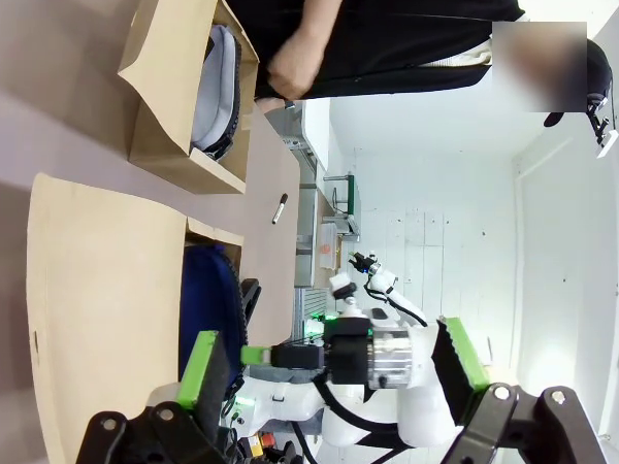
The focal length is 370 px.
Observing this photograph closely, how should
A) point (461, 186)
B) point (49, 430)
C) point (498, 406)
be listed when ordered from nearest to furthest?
point (498, 406) < point (49, 430) < point (461, 186)

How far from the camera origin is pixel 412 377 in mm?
449

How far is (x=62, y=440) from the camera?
198 millimetres

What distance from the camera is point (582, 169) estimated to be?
7.527 ft

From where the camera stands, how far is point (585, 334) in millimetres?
2081

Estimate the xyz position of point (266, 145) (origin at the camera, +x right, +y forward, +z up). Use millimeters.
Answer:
(-109, 931, 219)

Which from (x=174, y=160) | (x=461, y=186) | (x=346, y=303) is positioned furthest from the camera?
(x=461, y=186)

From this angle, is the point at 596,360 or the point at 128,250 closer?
the point at 128,250

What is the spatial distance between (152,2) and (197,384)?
11.57 inches

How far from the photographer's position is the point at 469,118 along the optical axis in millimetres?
2955

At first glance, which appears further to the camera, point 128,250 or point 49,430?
point 128,250

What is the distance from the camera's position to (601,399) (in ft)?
5.68

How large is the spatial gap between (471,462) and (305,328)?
2.11 metres

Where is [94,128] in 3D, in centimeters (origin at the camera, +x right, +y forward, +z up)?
(-23.4, 35.1, 11.4)

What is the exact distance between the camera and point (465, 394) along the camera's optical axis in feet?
0.34

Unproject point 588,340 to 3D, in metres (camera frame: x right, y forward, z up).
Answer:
(1.966, 2.037, -0.758)

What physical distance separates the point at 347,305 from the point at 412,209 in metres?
3.07

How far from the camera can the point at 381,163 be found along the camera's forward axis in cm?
355.1

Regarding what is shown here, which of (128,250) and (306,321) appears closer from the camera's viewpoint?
(128,250)

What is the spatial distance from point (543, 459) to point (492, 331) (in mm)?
3564

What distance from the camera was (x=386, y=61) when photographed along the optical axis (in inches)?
28.99

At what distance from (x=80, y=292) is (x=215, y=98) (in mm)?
321

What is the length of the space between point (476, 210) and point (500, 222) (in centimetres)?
27.5
